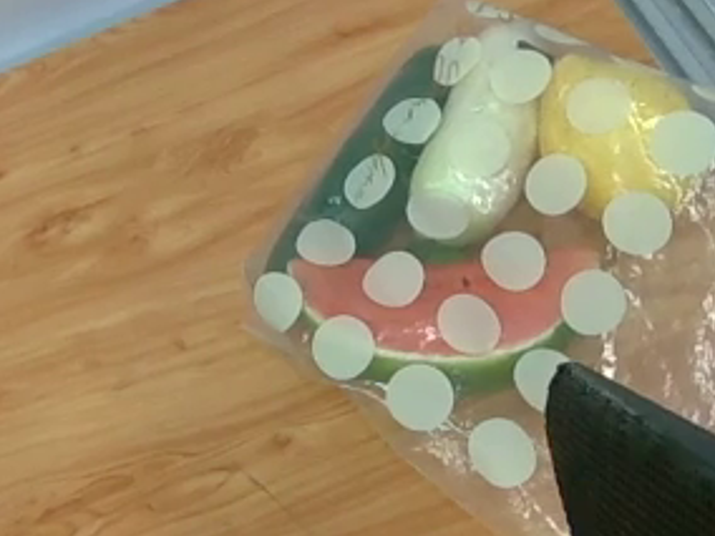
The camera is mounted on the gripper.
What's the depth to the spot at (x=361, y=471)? about 47.6cm
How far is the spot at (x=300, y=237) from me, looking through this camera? about 48.2cm
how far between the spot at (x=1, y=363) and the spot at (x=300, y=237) about 20.0cm
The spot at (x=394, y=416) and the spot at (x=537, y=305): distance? about 8.3cm
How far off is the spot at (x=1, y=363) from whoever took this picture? about 54.5cm
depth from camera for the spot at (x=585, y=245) about 46.0cm
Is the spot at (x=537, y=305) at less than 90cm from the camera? yes
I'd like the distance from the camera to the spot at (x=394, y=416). about 43.6cm
